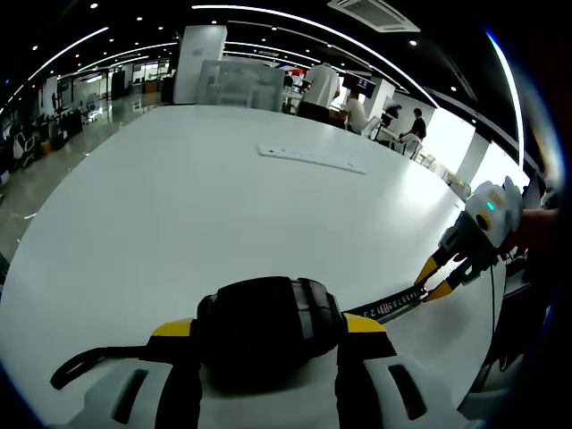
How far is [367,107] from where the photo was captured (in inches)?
142.20

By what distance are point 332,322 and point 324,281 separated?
4.30 inches

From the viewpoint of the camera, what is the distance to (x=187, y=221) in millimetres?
208

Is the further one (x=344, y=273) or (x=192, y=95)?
(x=192, y=95)

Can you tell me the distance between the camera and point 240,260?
0.619 ft

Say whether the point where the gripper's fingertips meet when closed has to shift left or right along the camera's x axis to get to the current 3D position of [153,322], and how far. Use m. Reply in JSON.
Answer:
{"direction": "left", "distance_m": 0.105}

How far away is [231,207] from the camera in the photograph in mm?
242

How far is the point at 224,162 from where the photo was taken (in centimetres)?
32.6

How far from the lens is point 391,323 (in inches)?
6.52

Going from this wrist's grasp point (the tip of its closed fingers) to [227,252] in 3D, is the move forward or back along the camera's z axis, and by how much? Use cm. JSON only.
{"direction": "forward", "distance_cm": 7.6}

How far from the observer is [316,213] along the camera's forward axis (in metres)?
0.276

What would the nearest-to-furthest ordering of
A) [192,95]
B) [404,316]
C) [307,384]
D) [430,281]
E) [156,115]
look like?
[307,384] → [404,316] → [430,281] → [156,115] → [192,95]

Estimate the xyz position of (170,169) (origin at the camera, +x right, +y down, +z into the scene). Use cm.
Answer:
(-17.6, -9.6, 27.6)

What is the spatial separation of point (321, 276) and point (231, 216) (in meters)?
0.127

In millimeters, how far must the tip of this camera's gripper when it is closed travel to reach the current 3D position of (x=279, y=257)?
90

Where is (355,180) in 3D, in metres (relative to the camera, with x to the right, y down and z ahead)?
(0.190, -0.109, 0.411)

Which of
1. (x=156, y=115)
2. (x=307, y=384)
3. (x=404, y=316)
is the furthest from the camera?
(x=156, y=115)

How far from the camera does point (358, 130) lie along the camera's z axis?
3.099 m

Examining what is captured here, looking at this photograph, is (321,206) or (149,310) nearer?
(149,310)

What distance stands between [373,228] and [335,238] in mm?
93

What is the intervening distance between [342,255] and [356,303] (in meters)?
0.066

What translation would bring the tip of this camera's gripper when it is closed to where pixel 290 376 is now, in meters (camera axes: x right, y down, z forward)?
(0.009, 0.061, 0.000)

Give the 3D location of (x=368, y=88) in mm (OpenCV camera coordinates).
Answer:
(1936, -2830, 2796)

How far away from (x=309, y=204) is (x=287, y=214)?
0.052 metres

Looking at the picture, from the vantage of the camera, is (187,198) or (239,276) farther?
(187,198)

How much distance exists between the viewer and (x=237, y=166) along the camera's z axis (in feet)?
1.061

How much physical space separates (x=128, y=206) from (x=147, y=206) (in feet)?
0.102
